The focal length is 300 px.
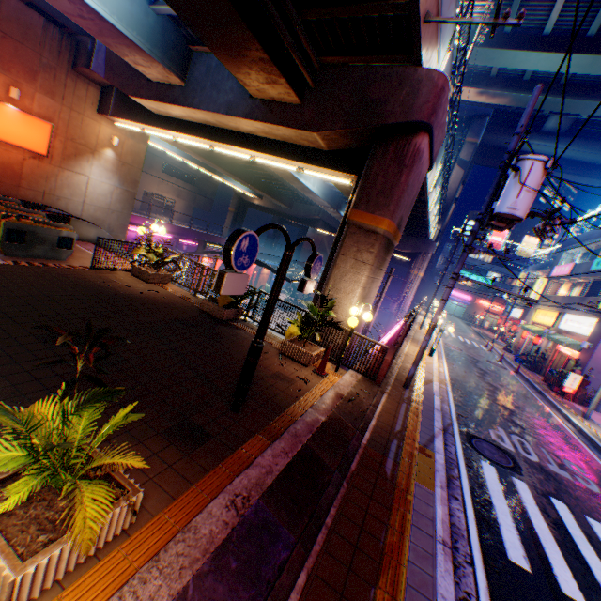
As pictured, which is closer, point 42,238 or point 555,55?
point 42,238

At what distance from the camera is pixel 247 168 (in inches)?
1308

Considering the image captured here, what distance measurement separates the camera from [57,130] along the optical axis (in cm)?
1520

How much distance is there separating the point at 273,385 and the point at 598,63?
33.4 metres

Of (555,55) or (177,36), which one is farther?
(555,55)

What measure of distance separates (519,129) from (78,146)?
20.1m

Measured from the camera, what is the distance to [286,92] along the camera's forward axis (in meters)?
9.69

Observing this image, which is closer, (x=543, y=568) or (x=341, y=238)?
(x=543, y=568)

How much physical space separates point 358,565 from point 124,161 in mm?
22227

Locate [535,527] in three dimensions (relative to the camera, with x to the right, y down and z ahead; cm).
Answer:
(465, 449, 595)

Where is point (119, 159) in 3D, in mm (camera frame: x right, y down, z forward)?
(-10979, -8583, 18250)

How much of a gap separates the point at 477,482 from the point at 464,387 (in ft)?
26.4

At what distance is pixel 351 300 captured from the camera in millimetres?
10266

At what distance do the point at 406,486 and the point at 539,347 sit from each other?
1058 inches

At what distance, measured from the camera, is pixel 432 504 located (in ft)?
17.2

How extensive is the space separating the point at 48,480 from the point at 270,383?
4799mm

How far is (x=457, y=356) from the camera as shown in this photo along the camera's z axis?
21.0m

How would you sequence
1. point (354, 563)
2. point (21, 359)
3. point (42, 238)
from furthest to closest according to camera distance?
point (42, 238), point (21, 359), point (354, 563)

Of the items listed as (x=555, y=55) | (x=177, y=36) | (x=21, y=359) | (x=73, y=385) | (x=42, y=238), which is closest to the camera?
(x=73, y=385)

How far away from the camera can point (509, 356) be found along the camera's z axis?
29.4 m

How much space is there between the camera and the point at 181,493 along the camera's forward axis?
3.63 m

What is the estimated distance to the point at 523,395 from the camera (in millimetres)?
16391

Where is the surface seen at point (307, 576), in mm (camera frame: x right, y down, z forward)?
(79, 3110, 3391)
